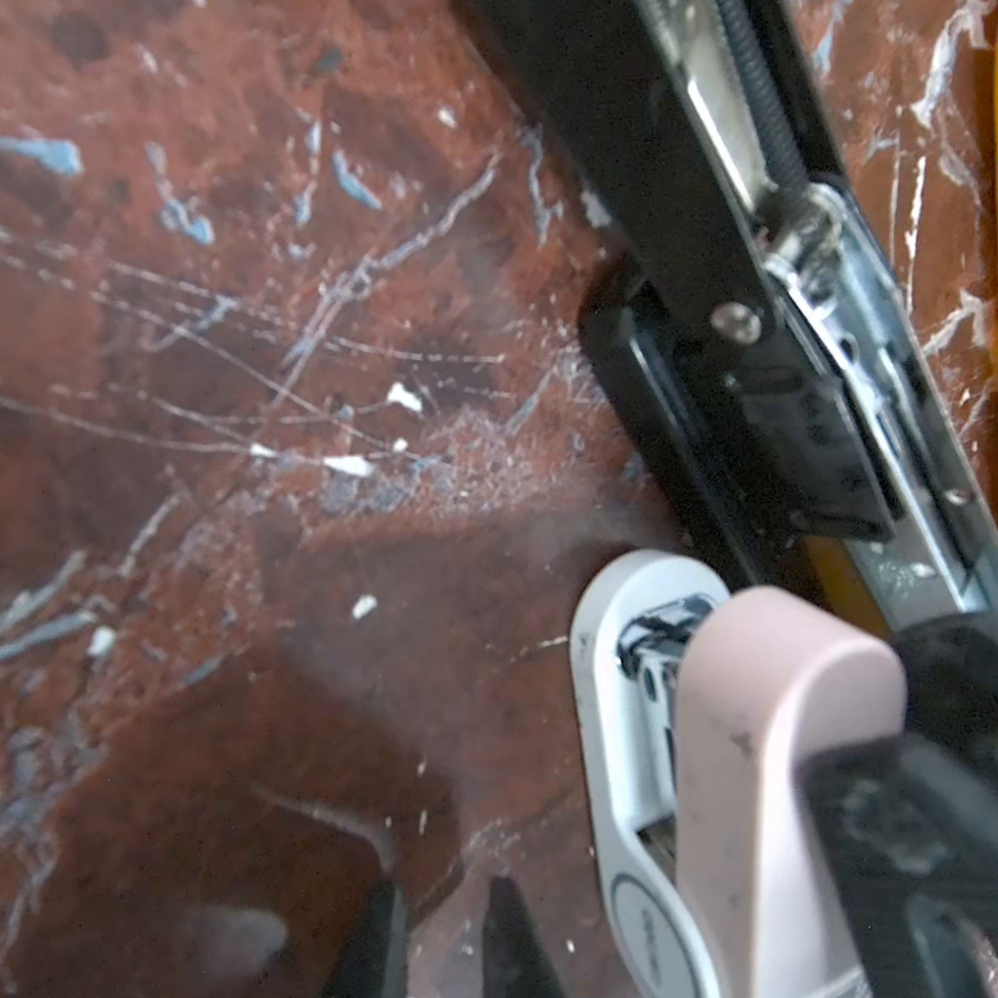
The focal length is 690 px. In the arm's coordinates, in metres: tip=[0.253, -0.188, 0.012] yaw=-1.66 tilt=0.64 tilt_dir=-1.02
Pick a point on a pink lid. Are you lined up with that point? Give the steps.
Pink lid: pixel (739, 764)
Spot straight below the gripper: (412, 899)
Gap right in the image ≈ 0.024 m
Gap up in the image ≈ 0.025 m
Image right, in the arm's axes = (cos(yaw), sin(yaw)) = (cos(-1.66), sin(-1.66)) = (-0.089, -0.996)
Image up, in the arm's axes = (-sin(yaw), cos(yaw)) = (0.996, -0.089)
Move = gap right * image right + gap up * image up = 0.024 * (-0.089, -0.996) + 0.025 * (0.996, -0.089) = (0.023, -0.026) m
New position = tip + move = (0.253, -0.188) + (0.023, -0.026) = (0.276, -0.214) m
Distance to move = sqrt(0.023^2 + (-0.026)^2) = 0.035 m
Lined up (within 0.02 m)? 0.035 >= 0.02, so no
